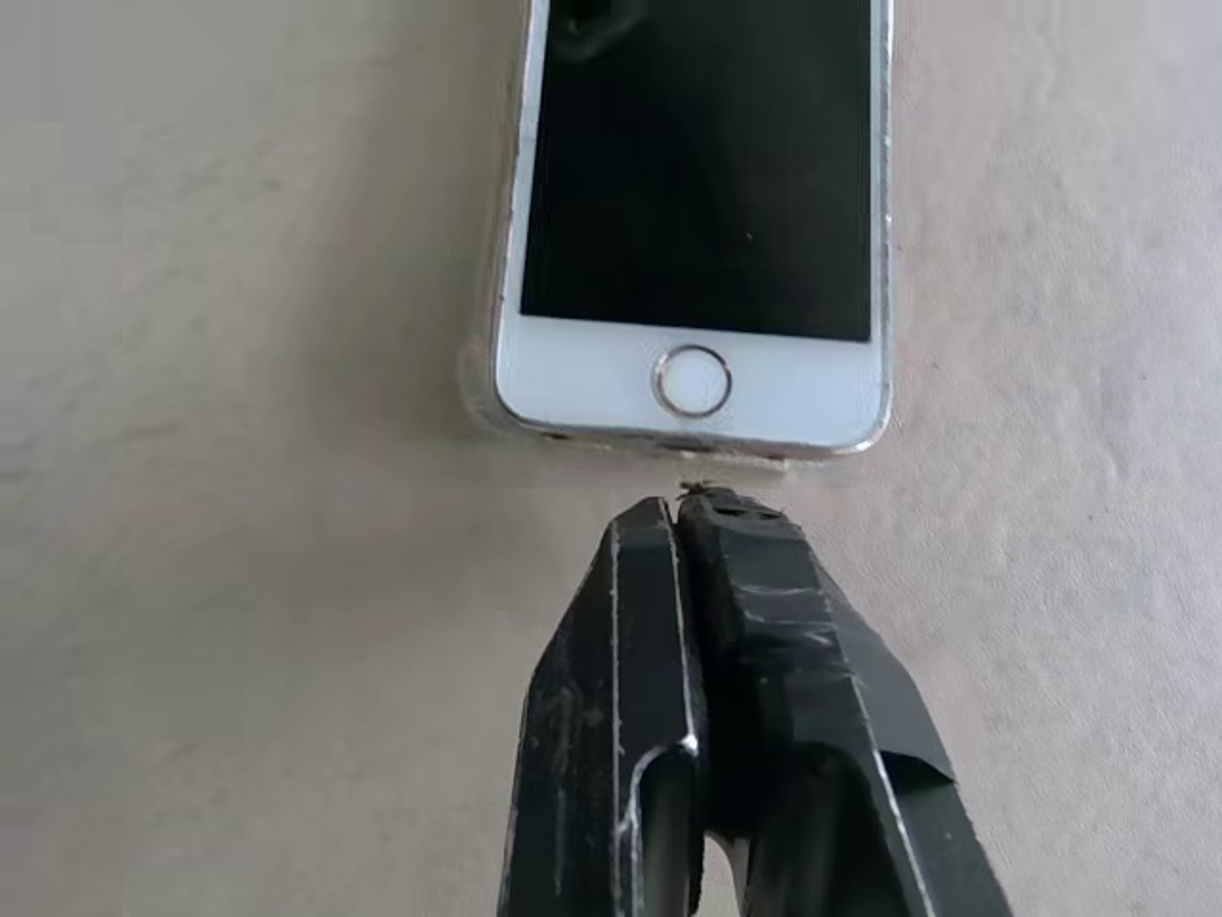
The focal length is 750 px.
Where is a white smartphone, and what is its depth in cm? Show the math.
Pixel: (694, 297)
Endpoints: (506, 228), (888, 228)
Size in the image = 888 - 506 = 382 px
Physical size ≈ 5.5 cm
Distance = focal length * physical size / size in the image = 750 * 5.5 / 382 = 10.8 cm
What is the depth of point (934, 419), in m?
0.120
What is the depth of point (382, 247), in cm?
11.3
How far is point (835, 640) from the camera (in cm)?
6.3
